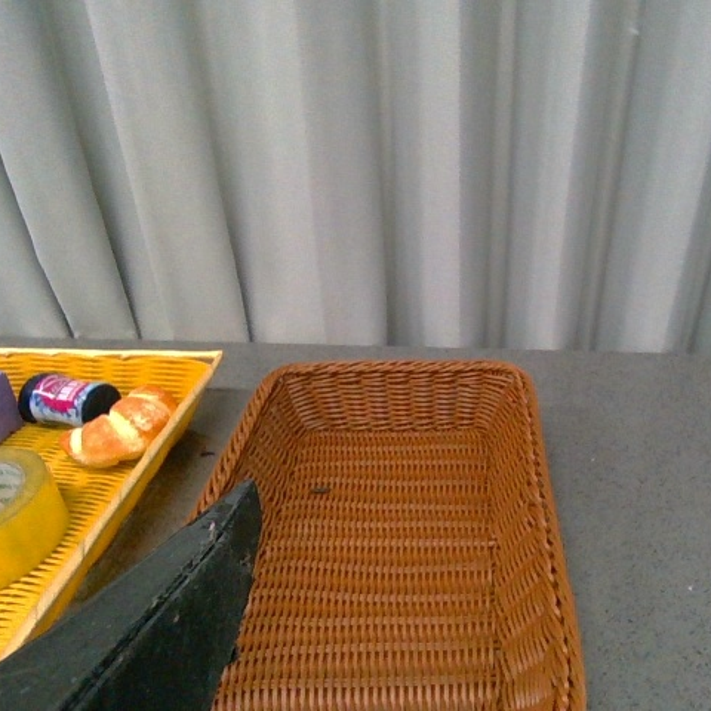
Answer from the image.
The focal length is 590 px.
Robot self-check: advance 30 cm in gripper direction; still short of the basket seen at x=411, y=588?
No.

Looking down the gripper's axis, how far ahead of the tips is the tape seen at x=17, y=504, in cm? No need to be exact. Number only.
23

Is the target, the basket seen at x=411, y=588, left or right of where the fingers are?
left

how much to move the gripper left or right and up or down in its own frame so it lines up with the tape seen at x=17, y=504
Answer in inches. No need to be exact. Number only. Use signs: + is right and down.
[-12, 9]

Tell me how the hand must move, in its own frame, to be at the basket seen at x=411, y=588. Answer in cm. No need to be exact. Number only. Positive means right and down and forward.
[-3, 27, 20]

